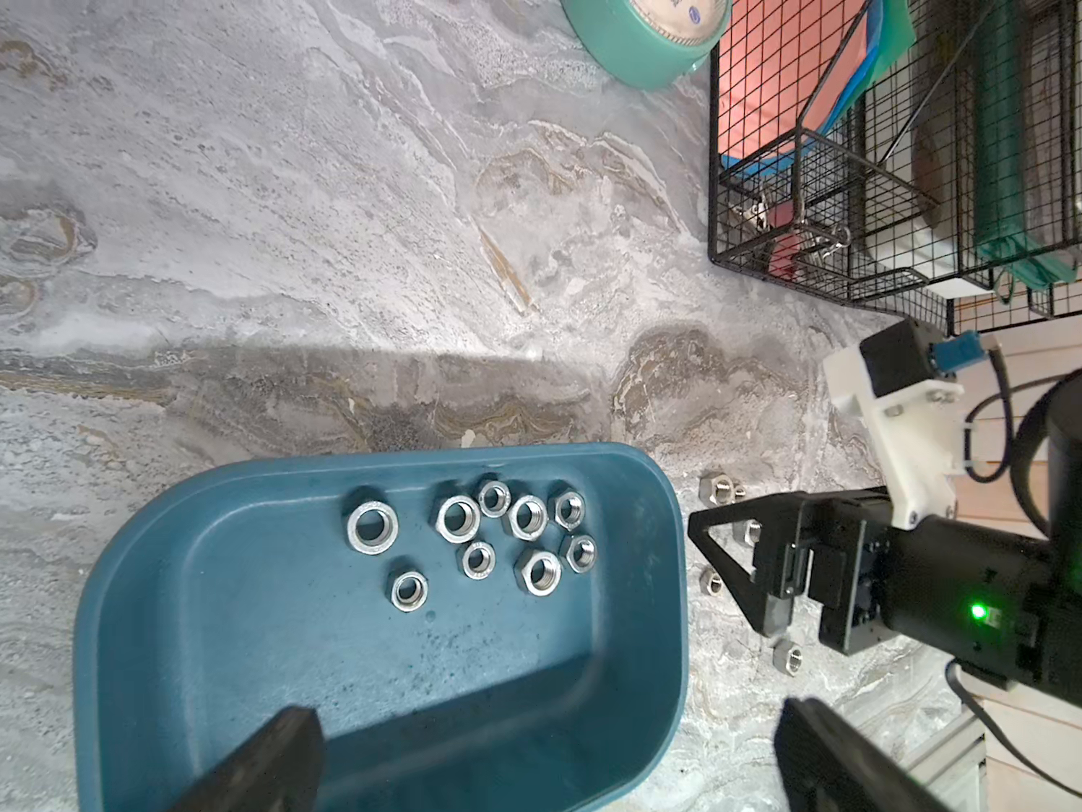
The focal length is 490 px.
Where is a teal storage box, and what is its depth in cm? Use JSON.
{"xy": [498, 706], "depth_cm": 27.1}
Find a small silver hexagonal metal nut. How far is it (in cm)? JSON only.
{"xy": [786, 651], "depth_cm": 39.5}
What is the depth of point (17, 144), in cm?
18.0
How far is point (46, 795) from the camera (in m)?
0.182
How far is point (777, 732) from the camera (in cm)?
9.4
